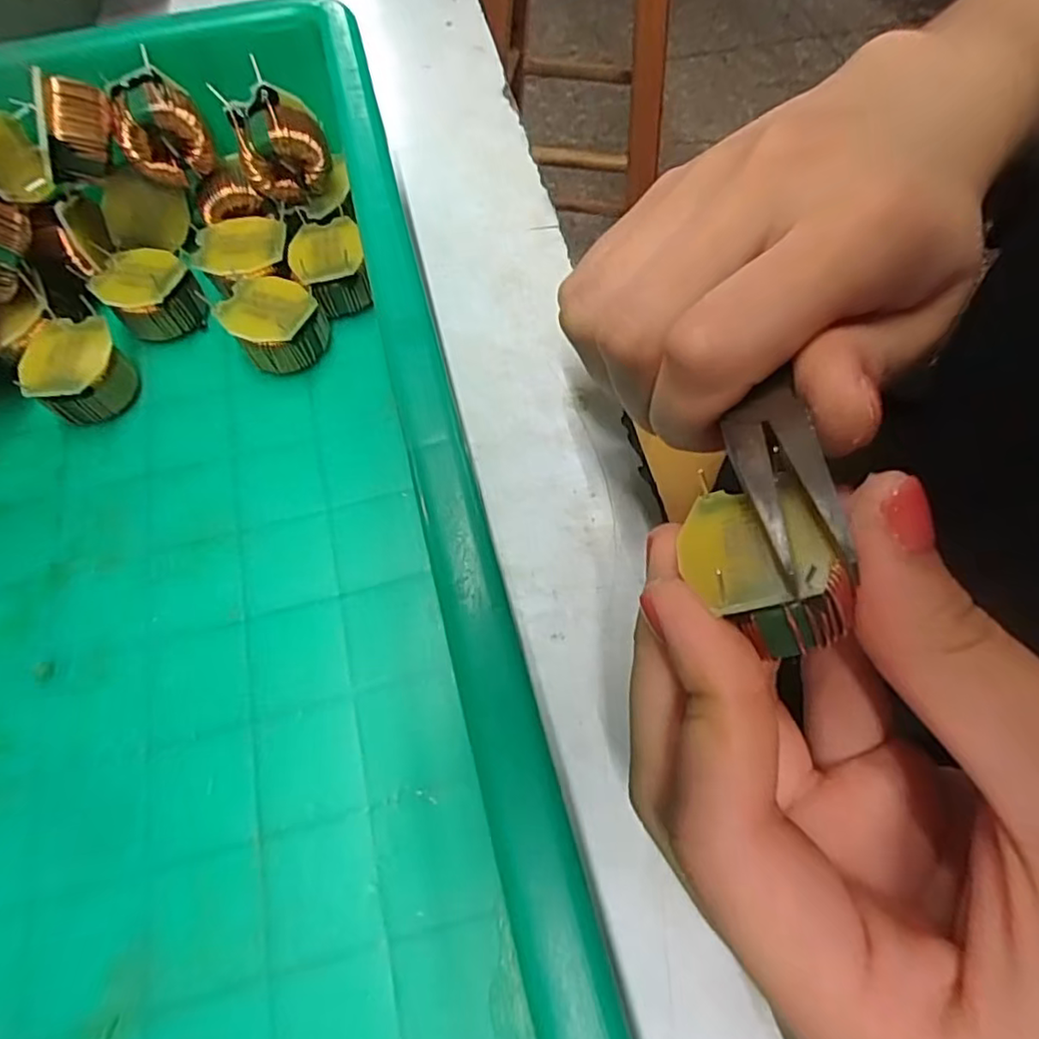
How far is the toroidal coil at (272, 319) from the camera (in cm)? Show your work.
Edges: (240, 281), (313, 366)
Real span ≈ 3.7 cm
Apparent span = √((313 - 240)² + (366 - 281)²) = 112 px
Focal length ≈ 610 px
Distance from the camera = focal length · real span / apparent span = 610 · 3.7 / 112 = 20.2 cm
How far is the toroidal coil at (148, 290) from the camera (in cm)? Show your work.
Edges: (114, 255), (194, 333)
Real span ≈ 3.8 cm
Apparent span = √((194 - 114)² + (333 - 255)²) = 112 px
Distance from the camera = focal length · real span / apparent span = 610 · 3.8 / 112 = 20.7 cm
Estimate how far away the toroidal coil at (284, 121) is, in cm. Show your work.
Edges: (210, 84), (292, 206)
Real span ≈ 4.8 cm
Apparent span = √((292 - 210)² + (206 - 84)²) = 147 px
Distance from the camera = focal length · real span / apparent span = 610 · 4.8 / 147 = 19.9 cm
